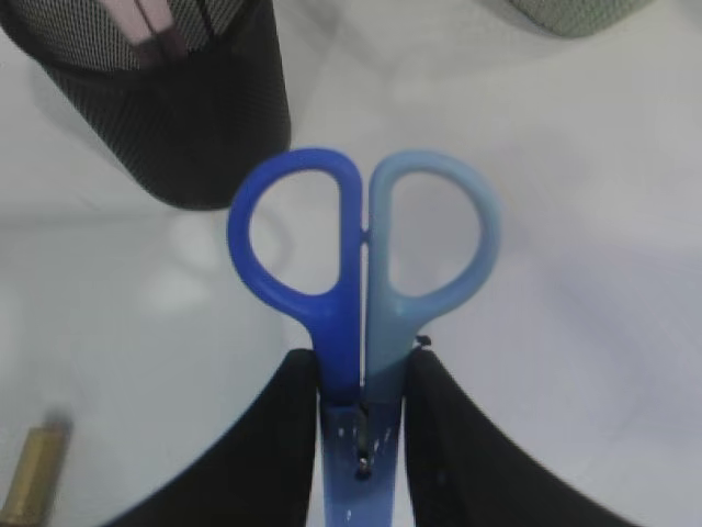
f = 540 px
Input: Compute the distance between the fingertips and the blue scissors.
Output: 0.6 centimetres
